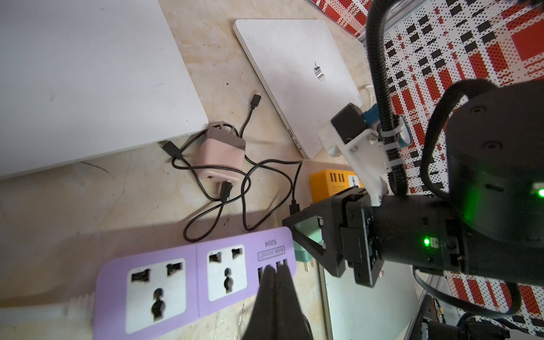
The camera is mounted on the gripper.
(1) Between pixel [353, 30] and pixel [177, 316], which is further from where the shot was taken?
Solution: pixel [353, 30]
(2) what depth is pixel [136, 329] at
Use m.
Solution: 0.114
(3) I'd like the distance from the camera to pixel [425, 113]. Use m.
Solution: 0.611
(4) Tell me the distance between the camera and pixel [161, 211]. Use m.
Solution: 0.163
(5) Where along the depth axis is pixel [53, 272], counting from the camera? Use m.
Solution: 0.118
(6) Tell me the distance between the camera and pixel [48, 209]. Use m.
Solution: 0.123
